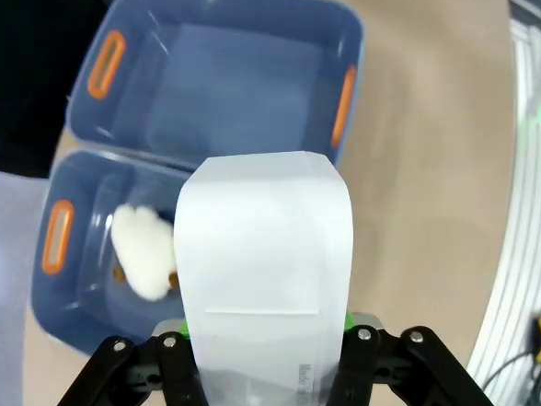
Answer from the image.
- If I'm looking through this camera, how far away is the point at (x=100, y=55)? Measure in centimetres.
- 31.8 centimetres
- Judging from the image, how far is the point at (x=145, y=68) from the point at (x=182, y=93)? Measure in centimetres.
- 6.8 centimetres
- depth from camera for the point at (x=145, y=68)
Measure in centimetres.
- 38.9 centimetres
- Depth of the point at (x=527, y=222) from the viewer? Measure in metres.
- 0.481 metres
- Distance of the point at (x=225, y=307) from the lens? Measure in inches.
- 3.6 inches
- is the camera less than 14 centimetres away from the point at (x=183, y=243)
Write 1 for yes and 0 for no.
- 1
